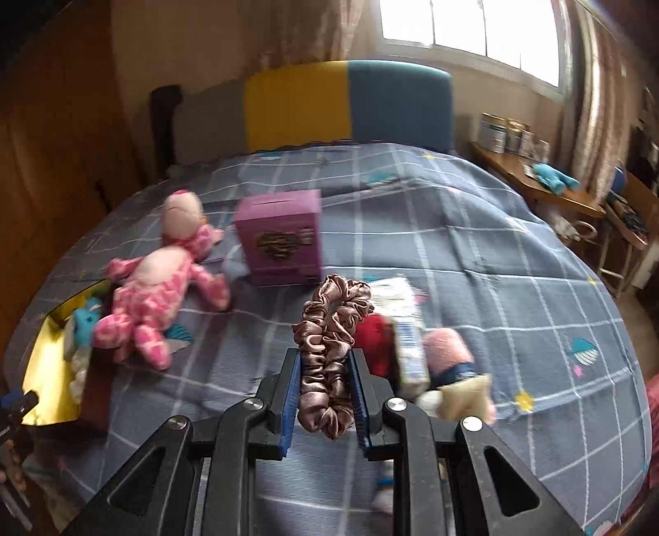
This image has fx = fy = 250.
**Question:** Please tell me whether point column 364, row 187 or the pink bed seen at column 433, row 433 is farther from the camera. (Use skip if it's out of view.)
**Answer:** skip

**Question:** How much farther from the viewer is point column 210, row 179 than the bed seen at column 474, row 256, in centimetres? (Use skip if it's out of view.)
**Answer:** 29.5

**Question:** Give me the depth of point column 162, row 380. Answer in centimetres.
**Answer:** 25.4

